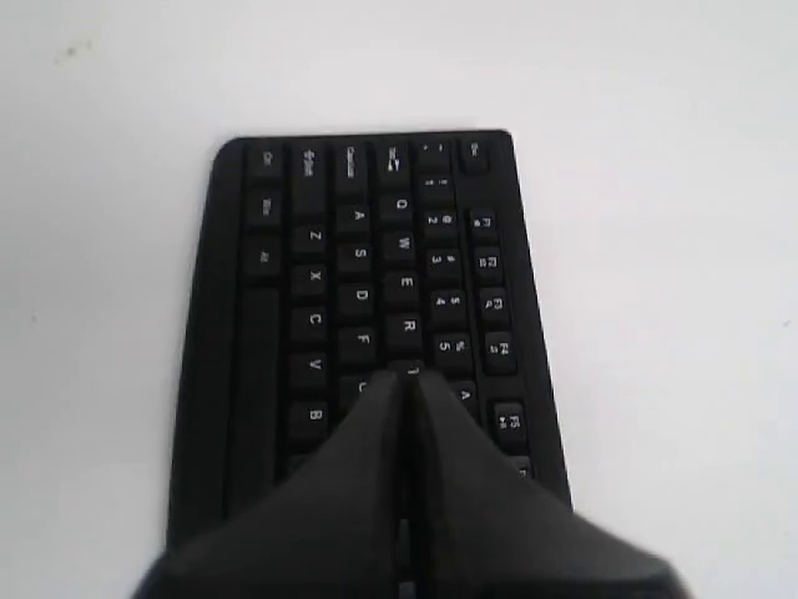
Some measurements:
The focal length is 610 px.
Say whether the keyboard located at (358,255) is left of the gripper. Yes
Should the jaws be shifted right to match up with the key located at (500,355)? Yes
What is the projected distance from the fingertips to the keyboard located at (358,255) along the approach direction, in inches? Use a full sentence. Projected onto the approach axis, the distance from the fingertips to the keyboard located at (358,255) comes to 5.7in.
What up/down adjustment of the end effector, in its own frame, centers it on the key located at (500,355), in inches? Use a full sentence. In gripper coordinates, the vertical correction needed to align with the key located at (500,355) is 1.6in down.
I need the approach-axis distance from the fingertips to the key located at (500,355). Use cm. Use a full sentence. Counting only the direction the gripper points, the key located at (500,355) is ahead of the jaw tips by 11.5cm.
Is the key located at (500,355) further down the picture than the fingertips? No.
